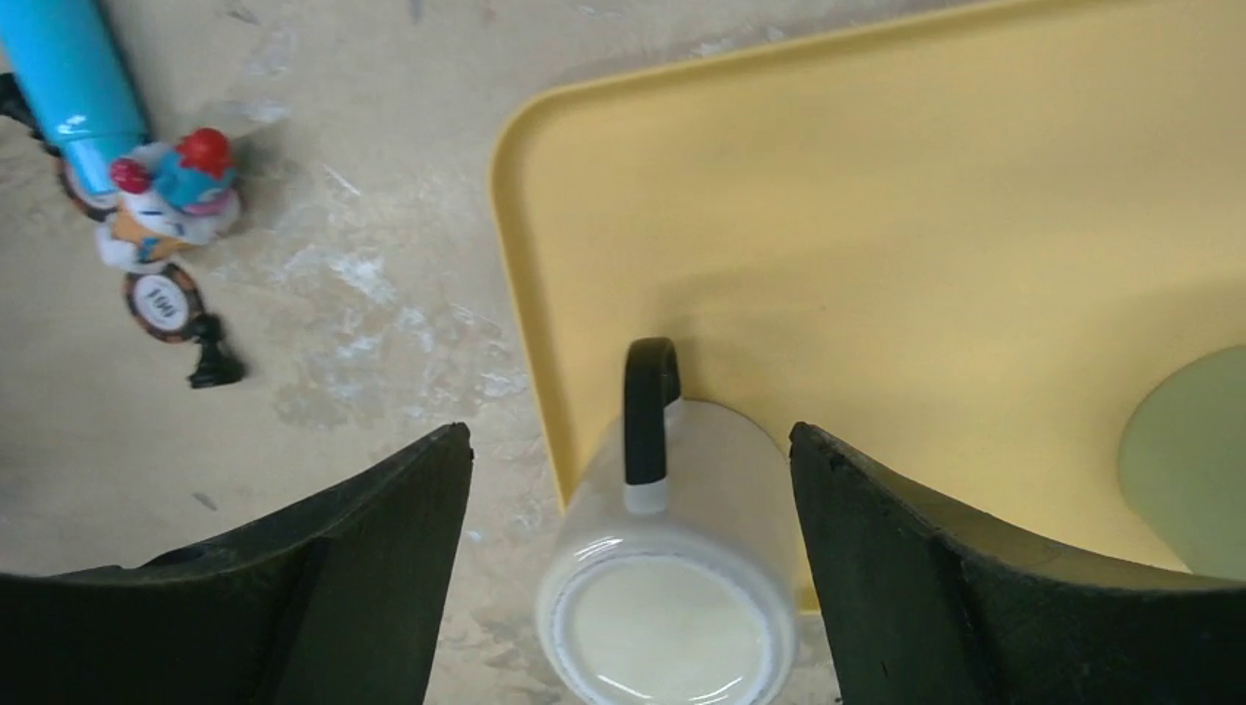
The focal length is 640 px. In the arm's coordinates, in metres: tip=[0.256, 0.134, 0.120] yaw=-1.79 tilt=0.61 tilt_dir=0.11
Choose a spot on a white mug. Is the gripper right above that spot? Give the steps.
White mug: pixel (670, 616)
Going straight down, the gripper lands at: (661, 413)
Error right in the image ≈ 0.007 m
Error up in the image ≈ -0.057 m
Image right, in the arm's axes = (cos(yaw), sin(yaw)) = (cos(-1.79), sin(-1.79)) = (-0.217, -0.976)
Image up, in the arm's axes = (-sin(yaw), cos(yaw)) = (0.976, -0.217)
Move = error right * image right + error up * image up = 0.007 * (-0.217, -0.976) + (-0.057) * (0.976, -0.217) = (-0.057, 0.006) m
Goal = tip + move = (0.256, 0.134) + (-0.057, 0.006) = (0.199, 0.140) m
Distance to move = sqrt((-0.057)^2 + 0.006^2) = 0.057 m
Lined up (within 0.02 m)? 0.057 >= 0.02, so no
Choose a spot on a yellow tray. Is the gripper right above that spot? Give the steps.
Yellow tray: pixel (882, 221)
Going straight down, the gripper lands at: (661, 413)
Error right in the image ≈ 0.067 m
Error up in the image ≈ 0.056 m
Image right, in the arm's axes = (cos(yaw), sin(yaw)) = (cos(-1.79), sin(-1.79)) = (-0.217, -0.976)
Image up, in the arm's axes = (-sin(yaw), cos(yaw)) = (0.976, -0.217)
Move = error right * image right + error up * image up = 0.067 * (-0.217, -0.976) + 0.056 * (0.976, -0.217) = (0.040, -0.078) m
Goal = tip + move = (0.256, 0.134) + (0.040, -0.078) = (0.296, 0.056) m
Distance to move = sqrt(0.040^2 + (-0.078)^2) = 0.088 m
Lined up (within 0.02 m)? 0.088 >= 0.02, so no
